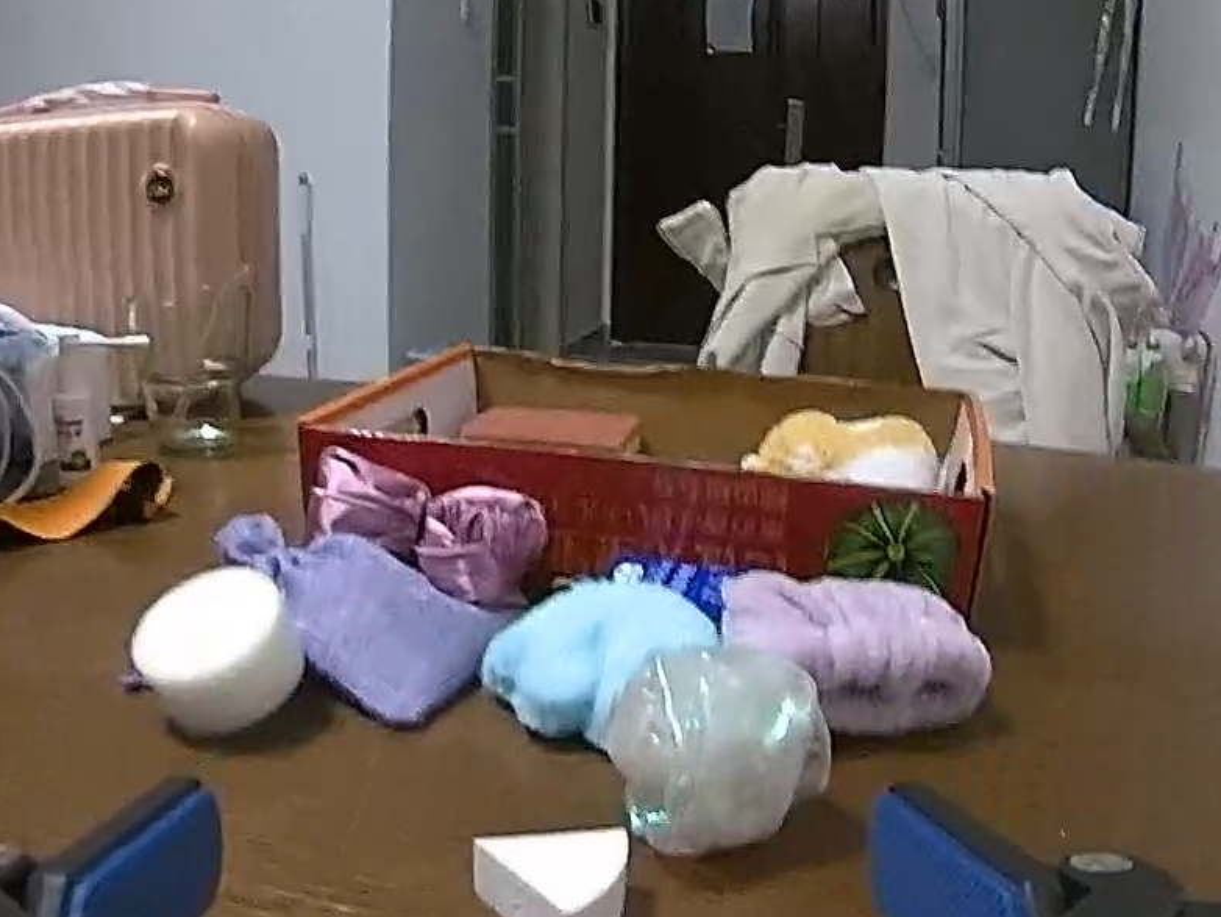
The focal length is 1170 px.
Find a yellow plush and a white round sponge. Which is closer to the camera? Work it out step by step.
Yellow plush: pixel (837, 439), depth ≈ 63.2 cm
White round sponge: pixel (216, 670), depth ≈ 39.1 cm
Depths: 39.1 < 63.2
Closer to the camera: white round sponge
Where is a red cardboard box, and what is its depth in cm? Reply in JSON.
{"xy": [704, 514], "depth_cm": 50.5}
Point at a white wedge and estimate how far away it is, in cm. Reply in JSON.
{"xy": [556, 889], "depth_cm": 29.5}
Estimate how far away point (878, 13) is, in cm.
439.8
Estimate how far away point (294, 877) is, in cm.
33.3
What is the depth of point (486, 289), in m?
3.84
